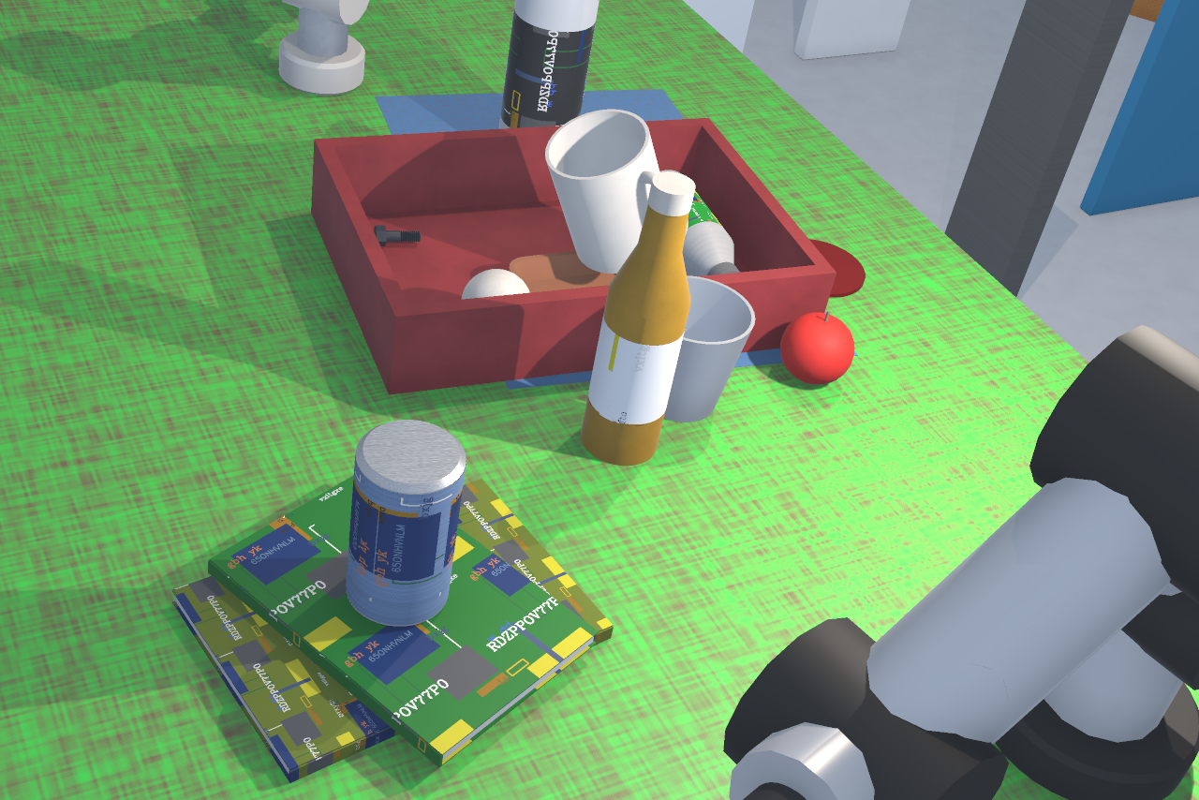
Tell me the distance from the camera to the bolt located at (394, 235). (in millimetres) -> 1322 millimetres
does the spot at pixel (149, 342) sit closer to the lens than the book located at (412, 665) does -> No
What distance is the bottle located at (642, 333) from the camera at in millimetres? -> 1075 millimetres
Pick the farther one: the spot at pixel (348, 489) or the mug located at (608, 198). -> The mug located at (608, 198)
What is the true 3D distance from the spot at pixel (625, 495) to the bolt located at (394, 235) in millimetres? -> 349 millimetres
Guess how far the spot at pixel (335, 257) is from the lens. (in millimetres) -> 1285 millimetres
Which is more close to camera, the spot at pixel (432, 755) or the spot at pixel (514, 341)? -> The spot at pixel (432, 755)
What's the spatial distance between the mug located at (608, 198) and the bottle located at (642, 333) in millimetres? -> 190 millimetres
